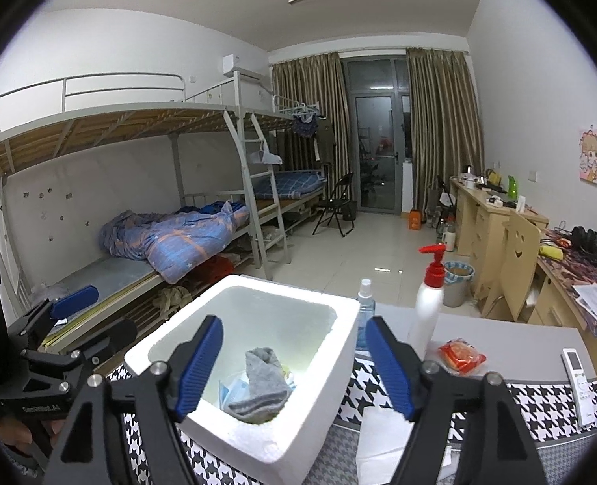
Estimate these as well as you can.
What's the distance to the spot at (316, 386) from the camera position? [cm] ~14.5 centimetres.
If I'm looking through this camera, how far away is the spot at (109, 390)? [cm] ~5.7 centimetres.
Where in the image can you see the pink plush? No pink plush in view.
Point to an orange packet, then give the depth in cm. (462, 356), 28.5 centimetres
